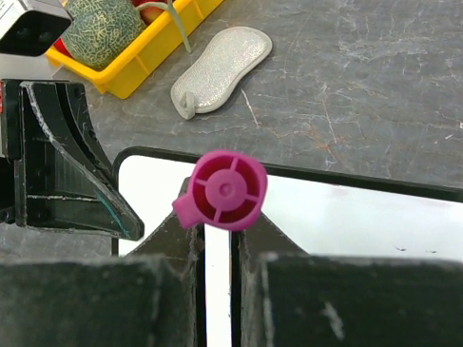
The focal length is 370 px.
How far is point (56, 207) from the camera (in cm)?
25.5
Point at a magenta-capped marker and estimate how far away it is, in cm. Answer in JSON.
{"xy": [224, 195], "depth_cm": 8.2}
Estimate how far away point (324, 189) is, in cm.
19.3
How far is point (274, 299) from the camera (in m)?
0.036
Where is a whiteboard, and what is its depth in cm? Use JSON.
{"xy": [341, 220], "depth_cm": 19.0}
